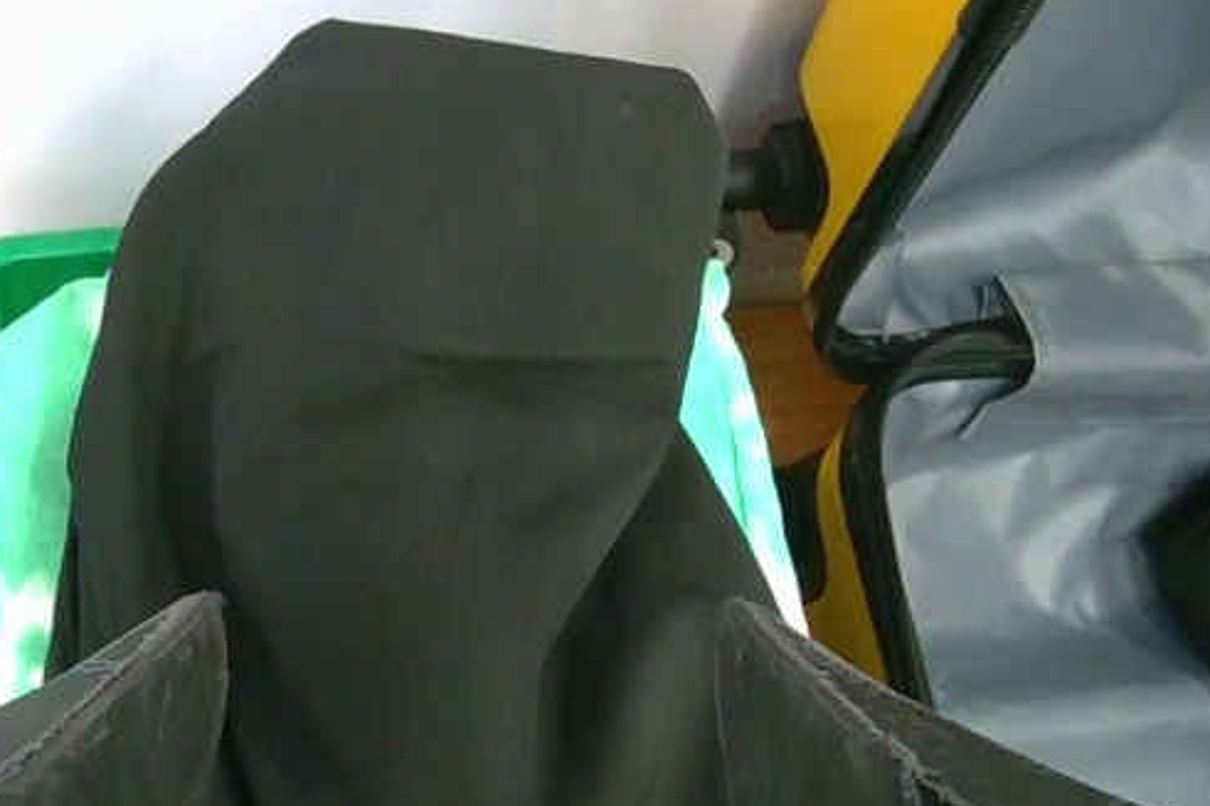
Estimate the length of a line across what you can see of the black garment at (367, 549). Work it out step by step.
True span ≈ 16.0 cm
Endpoints: (69, 551), (744, 547)
Span in pixels = √((744 - 69)² + (551 - 547)²) = 675 px
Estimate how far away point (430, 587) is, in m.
0.22
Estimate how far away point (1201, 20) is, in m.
0.39
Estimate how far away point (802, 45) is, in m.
0.41
